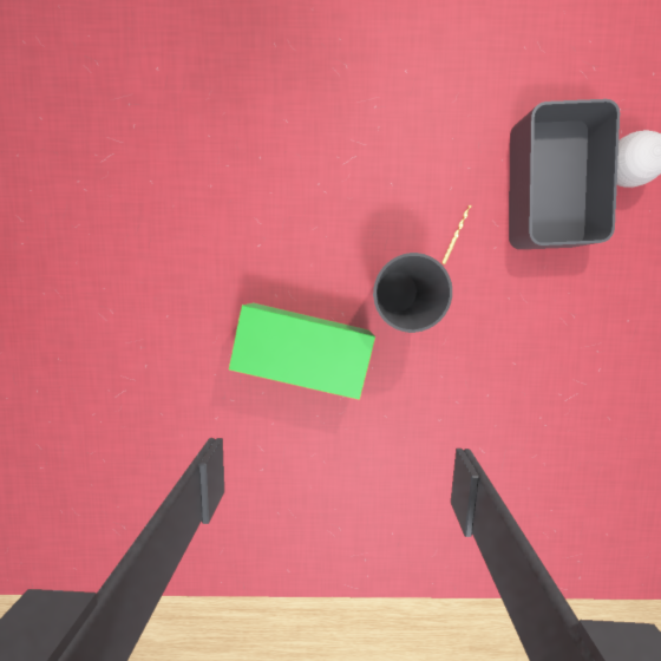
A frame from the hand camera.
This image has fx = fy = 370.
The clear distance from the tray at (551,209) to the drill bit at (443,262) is 4.6 cm.
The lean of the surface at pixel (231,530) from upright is 90°.
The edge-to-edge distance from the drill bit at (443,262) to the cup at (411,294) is 3.6 cm.
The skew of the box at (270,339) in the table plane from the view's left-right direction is 13°.
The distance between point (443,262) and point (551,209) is 14.2 cm.
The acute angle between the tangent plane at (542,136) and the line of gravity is 90°.
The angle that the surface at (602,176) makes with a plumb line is 0°.
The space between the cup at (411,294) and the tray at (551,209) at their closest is 11.4 cm.
